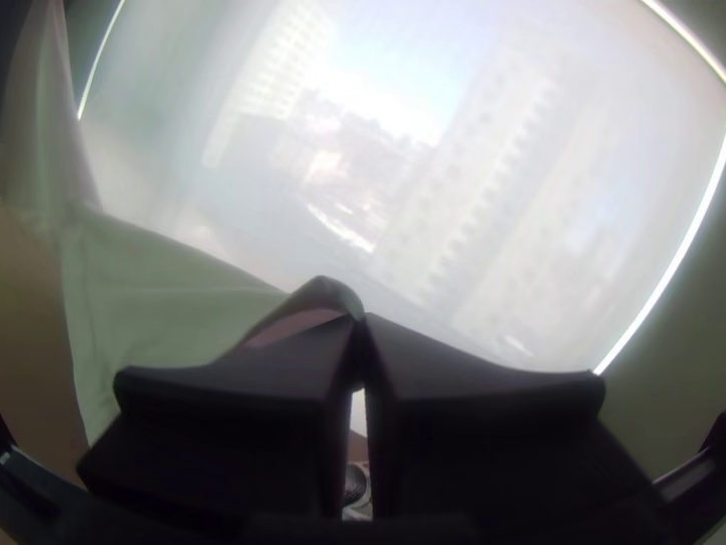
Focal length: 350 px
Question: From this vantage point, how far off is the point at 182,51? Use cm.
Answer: 74.5 centimeters

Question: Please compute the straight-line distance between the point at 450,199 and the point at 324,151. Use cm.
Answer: 29.8 centimeters

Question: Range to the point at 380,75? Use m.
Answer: 0.657 meters

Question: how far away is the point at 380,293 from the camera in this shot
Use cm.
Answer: 80.6 centimeters

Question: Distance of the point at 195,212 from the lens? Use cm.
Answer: 88.1 centimeters

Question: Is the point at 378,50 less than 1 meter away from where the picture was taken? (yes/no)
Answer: yes

